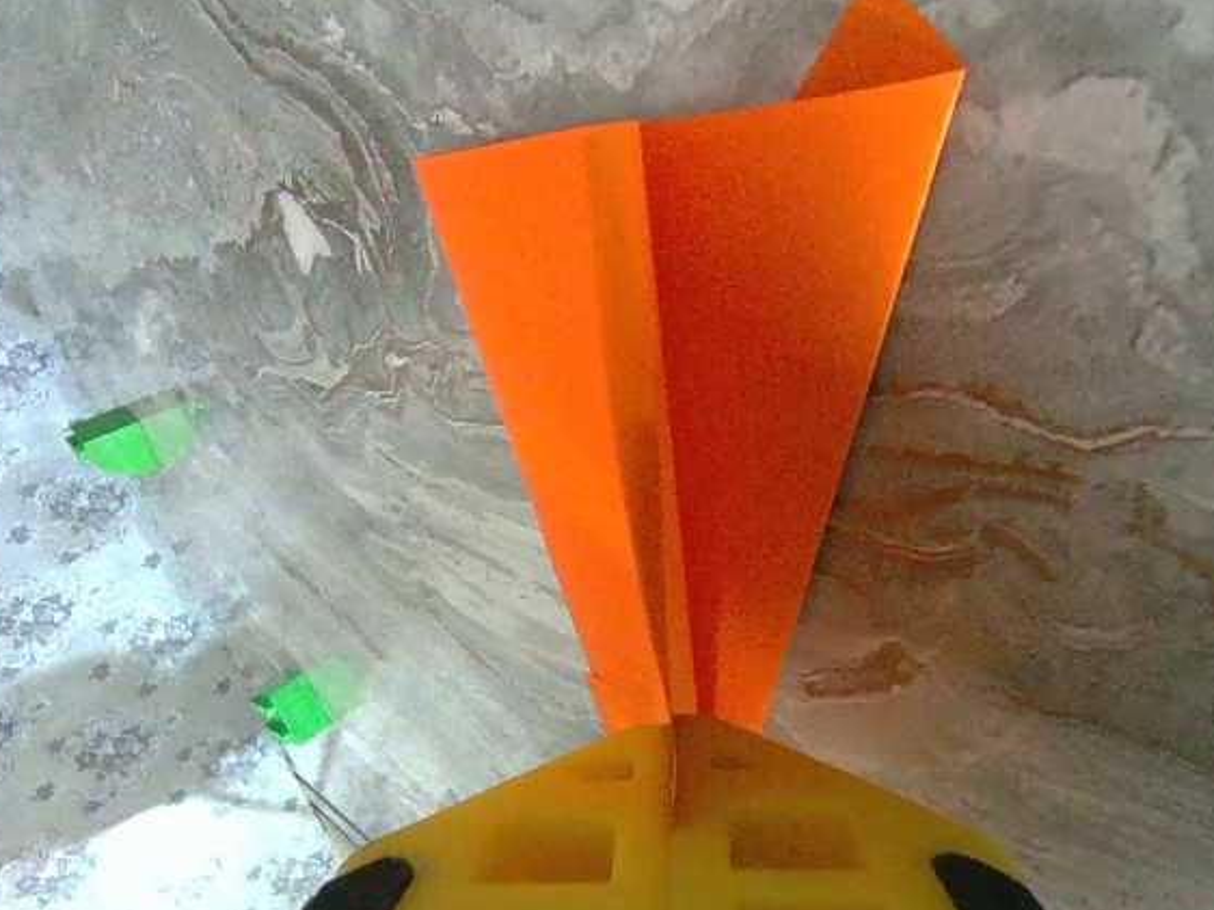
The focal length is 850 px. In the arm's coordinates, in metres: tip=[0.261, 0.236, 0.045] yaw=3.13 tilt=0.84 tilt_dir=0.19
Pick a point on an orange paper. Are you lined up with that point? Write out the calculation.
Orange paper: pixel (681, 282)
Where the gripper would land if lowered straight down: (843, 621)
Error right in the picture ~ -0.021 m
Error up in the picture ~ 0.044 m
Picture right, in the arm's axes = (cos(yaw), sin(yaw)) = (cos(3.13), sin(3.13)) = (-1.000, 0.012)
Picture up, in the arm's axes = (-sin(yaw), cos(yaw)) = (-0.012, -1.000)
Move = error right * picture right + error up * picture up = -0.021 * (-1.000, 0.012) + 0.044 * (-0.012, -1.000) = (0.020, -0.044) m
New position = tip + move = (0.261, 0.236) + (0.020, -0.044) = (0.281, 0.192) m
Distance to move = sqrt(0.020**2 + (-0.044)**2) = 0.048 m
Lined up (within 0.02 m)? 0.048 >= 0.02, so no
